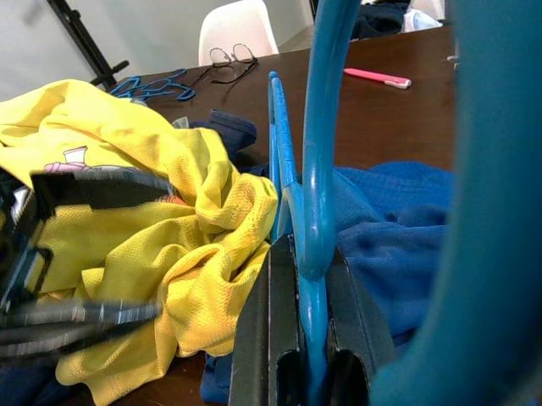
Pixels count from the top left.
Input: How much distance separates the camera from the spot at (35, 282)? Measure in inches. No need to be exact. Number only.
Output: 7
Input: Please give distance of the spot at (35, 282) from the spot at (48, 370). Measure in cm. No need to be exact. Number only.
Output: 11
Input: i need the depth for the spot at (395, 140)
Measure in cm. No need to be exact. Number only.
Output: 34
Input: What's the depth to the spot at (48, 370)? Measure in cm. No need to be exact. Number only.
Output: 24
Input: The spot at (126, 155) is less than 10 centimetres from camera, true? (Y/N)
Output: N
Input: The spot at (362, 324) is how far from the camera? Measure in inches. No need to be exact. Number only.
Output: 3
